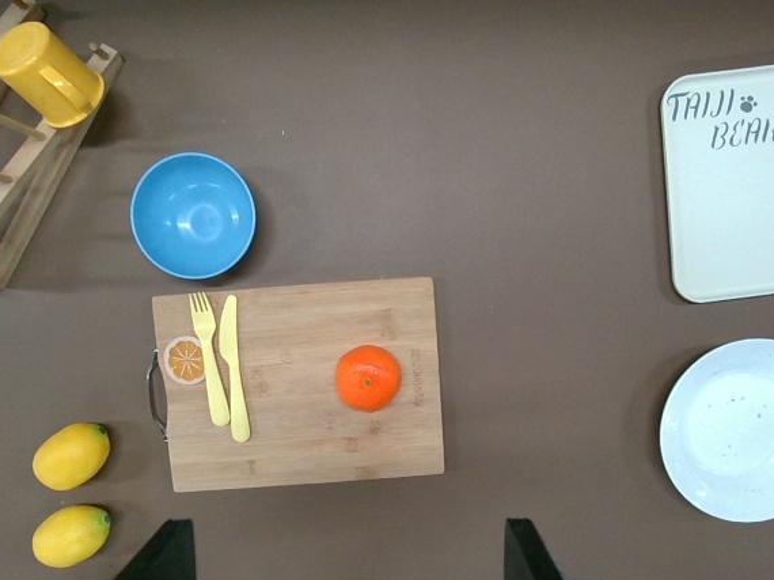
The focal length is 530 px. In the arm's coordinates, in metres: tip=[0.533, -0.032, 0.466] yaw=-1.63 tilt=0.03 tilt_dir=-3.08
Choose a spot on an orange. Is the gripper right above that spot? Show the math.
Orange: pixel (370, 370)
Spot straight below the gripper: (374, 337)
Offset right in the picture ≈ -0.004 m
Offset up in the picture ≈ -0.027 m
Picture right, in the arm's axes = (cos(yaw), sin(yaw)) = (cos(-1.63), sin(-1.63)) = (-0.059, -0.998)
Picture up, in the arm's axes = (-sin(yaw), cos(yaw)) = (0.998, -0.059)
Move = offset right × picture right + offset up × picture up = -0.004 × (-0.059, -0.998) + (-0.027) × (0.998, -0.059) = (-0.027, 0.006) m
Target = tip + move = (0.533, -0.032) + (-0.027, 0.006) = (0.506, -0.026) m
Length of the move = √((-0.027)² + 0.006²) = 0.028 m
Lined up (within 0.02 m)? 0.028 ≥ 0.02, so no
